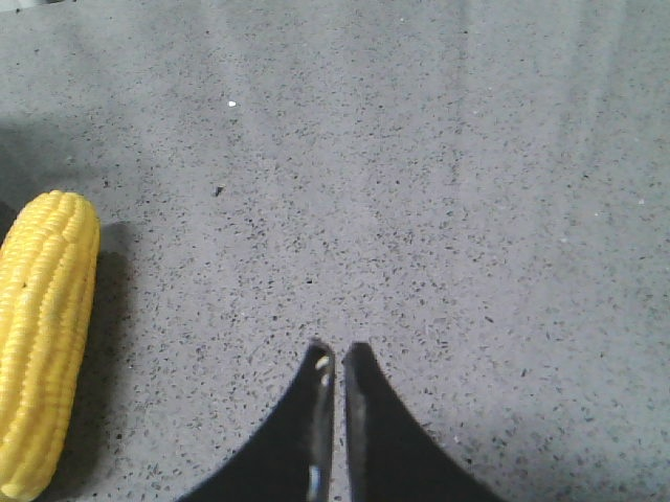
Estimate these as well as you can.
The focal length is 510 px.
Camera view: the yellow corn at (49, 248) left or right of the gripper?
Left!
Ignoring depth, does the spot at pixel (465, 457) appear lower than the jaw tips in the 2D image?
Yes.
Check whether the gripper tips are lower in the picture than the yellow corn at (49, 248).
Yes.
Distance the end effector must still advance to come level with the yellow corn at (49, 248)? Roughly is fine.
13 cm ahead.
